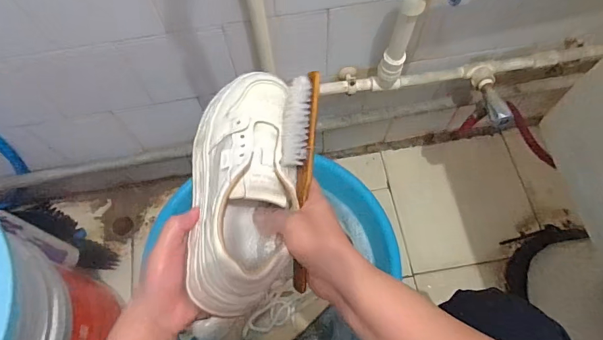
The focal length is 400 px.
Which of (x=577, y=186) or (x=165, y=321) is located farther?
(x=577, y=186)

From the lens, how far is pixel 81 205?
944mm

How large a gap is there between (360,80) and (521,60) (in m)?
0.287

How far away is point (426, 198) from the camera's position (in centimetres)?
90.9

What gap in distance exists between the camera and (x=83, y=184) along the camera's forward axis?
952mm

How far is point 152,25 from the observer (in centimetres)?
53.4

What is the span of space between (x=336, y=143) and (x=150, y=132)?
16.86 inches

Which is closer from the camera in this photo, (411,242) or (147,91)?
(147,91)

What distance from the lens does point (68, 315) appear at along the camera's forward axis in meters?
0.574

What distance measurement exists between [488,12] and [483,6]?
0.016m

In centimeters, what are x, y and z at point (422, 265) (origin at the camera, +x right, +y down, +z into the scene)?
(25.9, 20.5, 84.4)

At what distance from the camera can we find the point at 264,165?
371mm

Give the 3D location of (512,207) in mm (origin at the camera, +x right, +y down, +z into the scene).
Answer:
(492, 88, 920)

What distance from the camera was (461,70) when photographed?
670 millimetres

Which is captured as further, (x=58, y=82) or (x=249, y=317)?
(x=249, y=317)

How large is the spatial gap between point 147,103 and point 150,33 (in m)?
0.156

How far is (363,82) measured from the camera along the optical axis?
67.6 centimetres

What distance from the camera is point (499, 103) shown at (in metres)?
0.638

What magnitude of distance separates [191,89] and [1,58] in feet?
0.833

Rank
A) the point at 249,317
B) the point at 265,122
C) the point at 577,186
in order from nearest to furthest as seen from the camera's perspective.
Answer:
the point at 265,122 → the point at 577,186 → the point at 249,317

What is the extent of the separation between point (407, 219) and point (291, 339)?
369mm

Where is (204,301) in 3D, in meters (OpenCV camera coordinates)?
(-0.090, 0.122, 0.366)

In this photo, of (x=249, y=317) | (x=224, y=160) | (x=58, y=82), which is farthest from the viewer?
(x=249, y=317)
